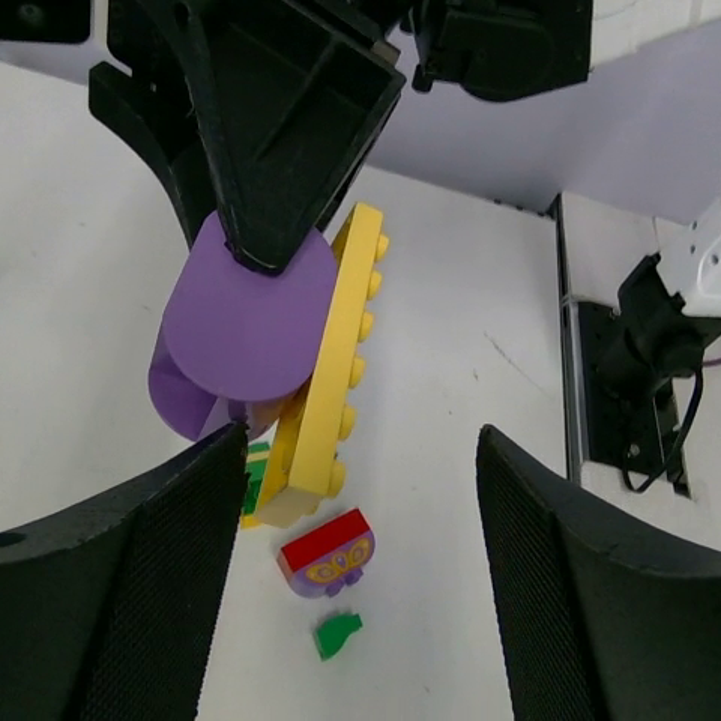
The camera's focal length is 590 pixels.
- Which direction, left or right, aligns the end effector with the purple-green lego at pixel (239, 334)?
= left
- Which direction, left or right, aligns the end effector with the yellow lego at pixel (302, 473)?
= left
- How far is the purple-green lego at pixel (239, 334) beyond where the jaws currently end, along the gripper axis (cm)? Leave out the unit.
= 1.5
